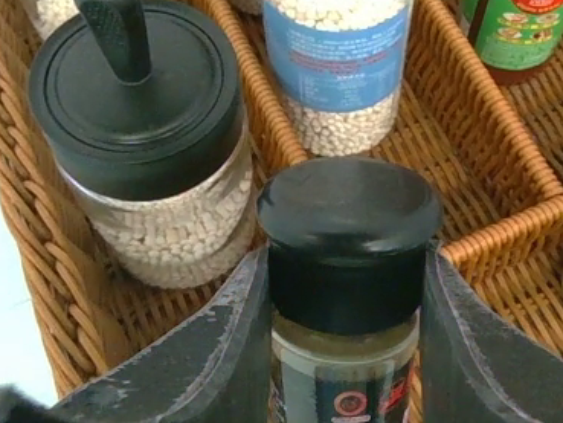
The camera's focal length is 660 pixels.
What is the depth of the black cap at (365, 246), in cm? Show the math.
Physical span: about 3.2 cm
Edge pixels: (269, 246), (427, 246)
Span in pixels = 427 - 269 = 158 px
Depth = focal length * physical span / span in pixels = 660 * 3.2 / 158 = 13.4 cm
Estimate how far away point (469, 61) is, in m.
0.28
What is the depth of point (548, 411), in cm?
6.9
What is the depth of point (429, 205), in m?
0.14
